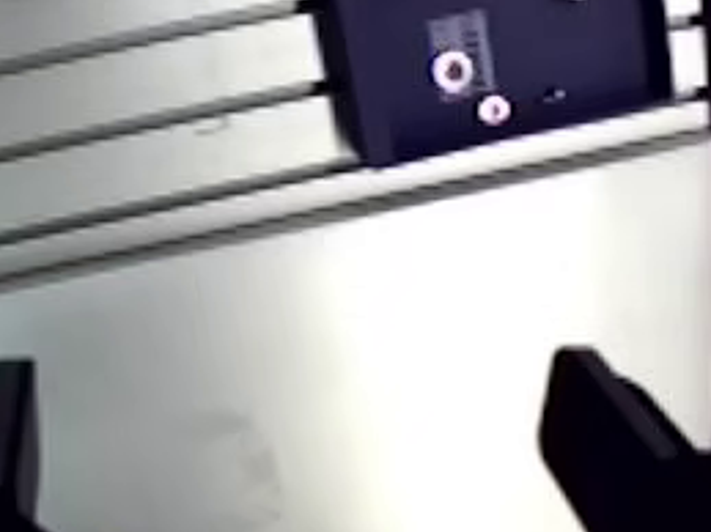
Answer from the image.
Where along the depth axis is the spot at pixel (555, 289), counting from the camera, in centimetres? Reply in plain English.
The spot at pixel (555, 289) is at a depth of 69.4 centimetres.
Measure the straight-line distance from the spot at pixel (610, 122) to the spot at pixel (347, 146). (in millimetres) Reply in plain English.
The real-world distance between the spot at pixel (610, 122) and the spot at pixel (347, 146) is approximately 181 millimetres.
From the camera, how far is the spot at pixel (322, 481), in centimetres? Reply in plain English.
The z-distance from the camera to the spot at pixel (322, 481) is 69.4 centimetres.
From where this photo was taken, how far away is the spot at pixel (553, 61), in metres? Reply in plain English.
The depth of the spot at pixel (553, 61) is 0.645 metres.
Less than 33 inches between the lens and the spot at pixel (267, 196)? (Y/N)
Y
